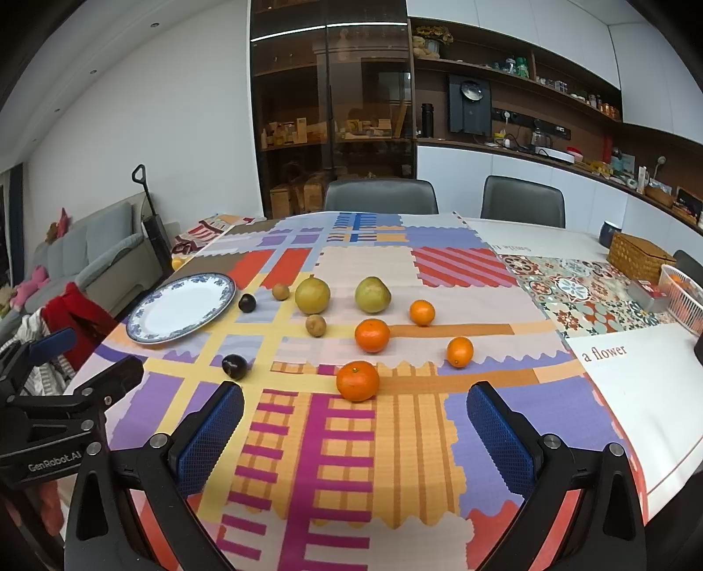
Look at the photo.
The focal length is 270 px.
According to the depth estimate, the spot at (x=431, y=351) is 12.2 in from the camera.
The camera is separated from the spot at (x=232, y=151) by 58.4 in.
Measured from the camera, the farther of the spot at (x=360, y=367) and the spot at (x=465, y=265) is the spot at (x=465, y=265).
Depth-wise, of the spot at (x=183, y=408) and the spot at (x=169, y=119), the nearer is the spot at (x=183, y=408).
